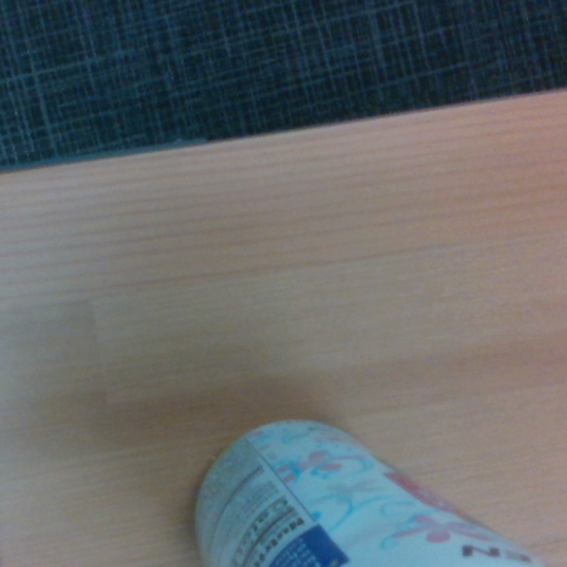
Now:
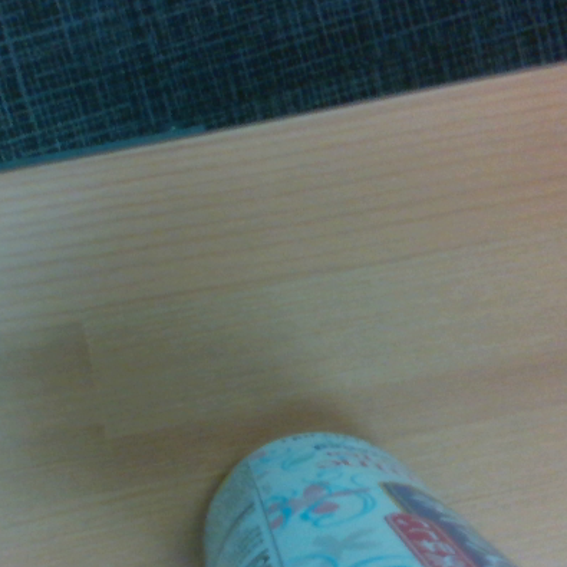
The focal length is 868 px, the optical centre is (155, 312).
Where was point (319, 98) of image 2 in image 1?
hidden
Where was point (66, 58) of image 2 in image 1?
[87, 90]
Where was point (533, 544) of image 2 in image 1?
[482, 518]
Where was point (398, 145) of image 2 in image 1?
[372, 159]
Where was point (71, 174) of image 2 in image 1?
[88, 171]
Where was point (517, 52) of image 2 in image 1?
hidden
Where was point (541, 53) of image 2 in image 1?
hidden
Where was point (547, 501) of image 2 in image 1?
[496, 479]
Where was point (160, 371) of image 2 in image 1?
[157, 346]
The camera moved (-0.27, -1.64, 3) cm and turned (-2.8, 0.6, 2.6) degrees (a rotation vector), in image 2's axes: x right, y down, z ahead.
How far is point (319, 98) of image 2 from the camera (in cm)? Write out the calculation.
In image 1: hidden, so can't triangulate
Depth ≈ 63.8 cm
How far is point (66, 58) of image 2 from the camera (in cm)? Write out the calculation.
In image 1: (87, 90)
Lens distortion: small
Corrected for the turn = (87, 90) rotated by (2.8, -0.6, -2.6) degrees = (66, 48)
Disparity in y = 48 - 58 = -10 px
Pixels from centre = 48 - 312 = -264 px
Depth = (focal length × move down - pixels from centre × move ahead) / disparity = (868 × (-1.64) - (-264) × 3) / (-10) = (-1423.52 - (-792)) / (-10) = -631.52 / (-10) = 63.2 cm
